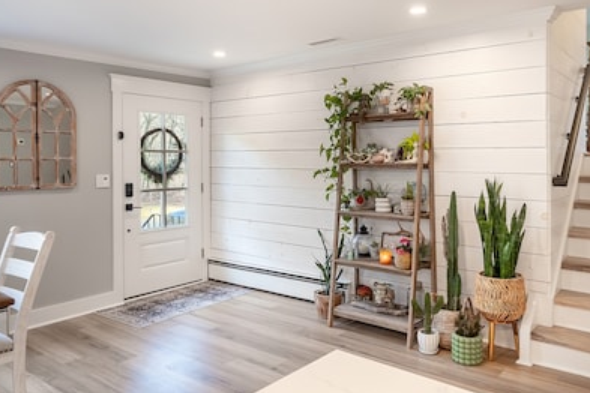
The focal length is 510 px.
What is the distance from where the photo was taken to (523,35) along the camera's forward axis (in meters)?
3.27

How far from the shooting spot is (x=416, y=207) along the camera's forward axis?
3568 millimetres

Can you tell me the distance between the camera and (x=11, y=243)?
9.63 feet

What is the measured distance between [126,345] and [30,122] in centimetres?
195

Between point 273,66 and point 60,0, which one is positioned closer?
point 60,0

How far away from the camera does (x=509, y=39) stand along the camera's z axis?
3.33m

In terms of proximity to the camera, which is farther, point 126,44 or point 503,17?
point 126,44

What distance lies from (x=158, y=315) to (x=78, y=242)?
946 millimetres

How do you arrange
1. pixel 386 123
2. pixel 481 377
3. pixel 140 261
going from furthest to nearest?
pixel 140 261
pixel 386 123
pixel 481 377

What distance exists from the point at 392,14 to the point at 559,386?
99.3 inches

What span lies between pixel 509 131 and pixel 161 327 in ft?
9.89

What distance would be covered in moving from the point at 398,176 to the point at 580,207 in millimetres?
1438

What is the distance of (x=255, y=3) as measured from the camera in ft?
10.2

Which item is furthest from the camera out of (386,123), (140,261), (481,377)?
(140,261)

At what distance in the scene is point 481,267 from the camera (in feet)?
11.6

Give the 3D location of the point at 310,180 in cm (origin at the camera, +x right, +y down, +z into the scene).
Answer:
(14, -14, 461)

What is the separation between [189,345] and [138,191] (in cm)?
180

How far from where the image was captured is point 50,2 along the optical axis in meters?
3.09

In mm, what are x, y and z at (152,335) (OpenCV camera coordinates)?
(-1084, 1060, 3924)

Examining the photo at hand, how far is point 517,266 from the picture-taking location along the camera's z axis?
133 inches

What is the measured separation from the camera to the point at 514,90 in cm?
333

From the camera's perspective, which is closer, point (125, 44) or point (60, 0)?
point (60, 0)

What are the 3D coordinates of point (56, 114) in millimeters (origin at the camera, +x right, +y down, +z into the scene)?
(-1980, -682, 4292)
